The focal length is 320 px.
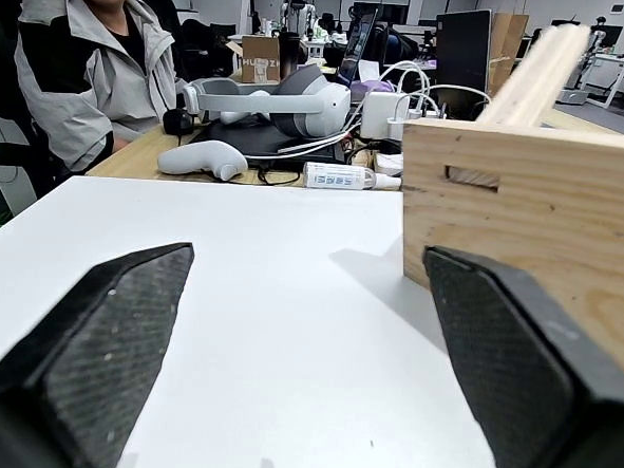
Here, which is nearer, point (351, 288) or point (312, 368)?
point (312, 368)

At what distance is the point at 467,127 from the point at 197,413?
0.773ft

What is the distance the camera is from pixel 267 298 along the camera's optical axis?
0.873 feet

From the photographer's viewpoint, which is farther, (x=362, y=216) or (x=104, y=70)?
(x=104, y=70)

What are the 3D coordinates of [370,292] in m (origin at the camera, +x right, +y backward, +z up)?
(0.051, -0.280, -0.051)

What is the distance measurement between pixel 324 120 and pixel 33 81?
715 mm

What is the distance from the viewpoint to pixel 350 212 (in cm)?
40.1

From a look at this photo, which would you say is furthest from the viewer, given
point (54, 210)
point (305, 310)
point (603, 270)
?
point (54, 210)

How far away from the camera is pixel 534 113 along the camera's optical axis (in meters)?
0.252

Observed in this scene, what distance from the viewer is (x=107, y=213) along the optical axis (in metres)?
0.363

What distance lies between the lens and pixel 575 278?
0.184 meters

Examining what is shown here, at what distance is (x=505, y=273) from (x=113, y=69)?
3.399ft

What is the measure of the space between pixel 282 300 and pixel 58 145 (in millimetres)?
832

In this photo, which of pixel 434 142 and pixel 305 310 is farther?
pixel 305 310

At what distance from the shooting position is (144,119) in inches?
36.70

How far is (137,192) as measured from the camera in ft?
1.346

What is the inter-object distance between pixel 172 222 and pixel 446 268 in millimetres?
333

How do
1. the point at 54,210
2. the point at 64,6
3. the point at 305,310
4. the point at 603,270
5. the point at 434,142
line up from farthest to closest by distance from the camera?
the point at 64,6
the point at 54,210
the point at 305,310
the point at 434,142
the point at 603,270

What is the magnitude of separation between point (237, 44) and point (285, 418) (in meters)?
1.322

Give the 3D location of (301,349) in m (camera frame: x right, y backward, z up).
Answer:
(-0.008, -0.225, -0.082)

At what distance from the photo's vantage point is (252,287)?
276 millimetres

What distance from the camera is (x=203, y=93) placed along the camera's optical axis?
542mm

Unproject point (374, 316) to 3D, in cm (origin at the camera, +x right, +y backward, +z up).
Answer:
(5.0, -25.6, -6.6)
